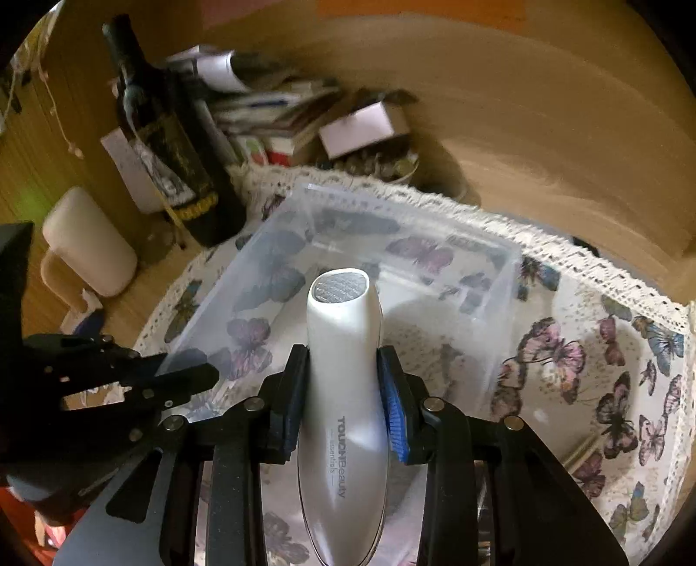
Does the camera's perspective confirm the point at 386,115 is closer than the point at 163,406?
No

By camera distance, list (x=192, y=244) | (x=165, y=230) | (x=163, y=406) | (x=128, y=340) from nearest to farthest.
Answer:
(x=163, y=406)
(x=128, y=340)
(x=192, y=244)
(x=165, y=230)

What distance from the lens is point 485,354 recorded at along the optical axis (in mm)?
176

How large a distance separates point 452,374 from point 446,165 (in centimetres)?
23.4

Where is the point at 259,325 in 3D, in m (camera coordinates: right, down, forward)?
(-0.067, 0.031, 0.214)

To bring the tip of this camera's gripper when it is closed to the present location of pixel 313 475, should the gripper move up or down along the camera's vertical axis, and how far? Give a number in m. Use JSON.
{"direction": "down", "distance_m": 0.035}

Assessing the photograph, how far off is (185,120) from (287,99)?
0.10 m

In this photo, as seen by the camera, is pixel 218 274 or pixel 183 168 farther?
pixel 218 274

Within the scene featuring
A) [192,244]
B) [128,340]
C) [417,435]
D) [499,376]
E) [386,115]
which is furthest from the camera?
[192,244]

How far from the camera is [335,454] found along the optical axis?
8.6 centimetres

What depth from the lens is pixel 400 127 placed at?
0.23m

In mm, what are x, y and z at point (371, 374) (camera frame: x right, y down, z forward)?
(12, 35, 104)

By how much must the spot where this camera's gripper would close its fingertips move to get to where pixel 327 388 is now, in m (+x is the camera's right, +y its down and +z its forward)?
(-0.006, 0.002, -0.030)

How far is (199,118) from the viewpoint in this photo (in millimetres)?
191

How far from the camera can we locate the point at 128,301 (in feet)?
0.88

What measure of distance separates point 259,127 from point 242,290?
156 millimetres

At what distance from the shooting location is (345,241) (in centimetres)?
23.8

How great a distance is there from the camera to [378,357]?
0.364 feet

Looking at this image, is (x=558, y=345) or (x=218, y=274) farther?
(x=218, y=274)

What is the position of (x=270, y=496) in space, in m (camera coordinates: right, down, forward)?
(-0.048, 0.143, 0.138)

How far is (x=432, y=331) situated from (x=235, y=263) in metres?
0.15

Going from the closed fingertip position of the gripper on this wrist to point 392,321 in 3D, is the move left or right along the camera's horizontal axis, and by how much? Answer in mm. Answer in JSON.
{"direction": "right", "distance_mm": 39}

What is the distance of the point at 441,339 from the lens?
188 millimetres

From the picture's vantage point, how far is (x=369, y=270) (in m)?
0.23

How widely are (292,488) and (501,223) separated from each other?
0.28m

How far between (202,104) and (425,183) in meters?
0.27

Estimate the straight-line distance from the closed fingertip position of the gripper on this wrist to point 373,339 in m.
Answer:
0.03
